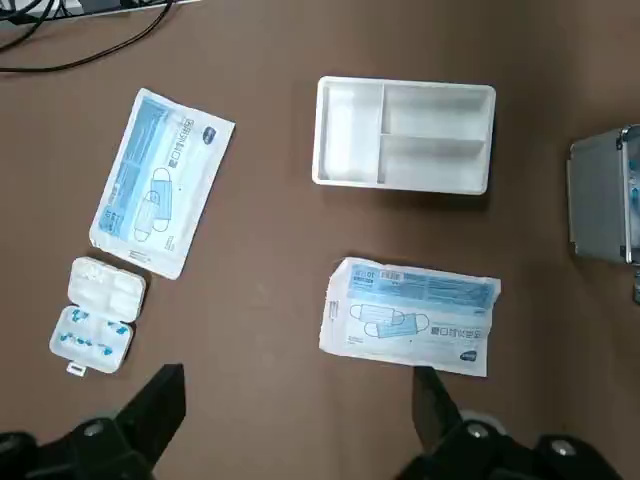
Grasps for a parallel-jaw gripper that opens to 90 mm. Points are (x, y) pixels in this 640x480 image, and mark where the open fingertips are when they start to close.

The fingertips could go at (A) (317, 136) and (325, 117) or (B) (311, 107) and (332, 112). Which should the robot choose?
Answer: B

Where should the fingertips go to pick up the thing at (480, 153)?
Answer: [[361, 144], [412, 144]]

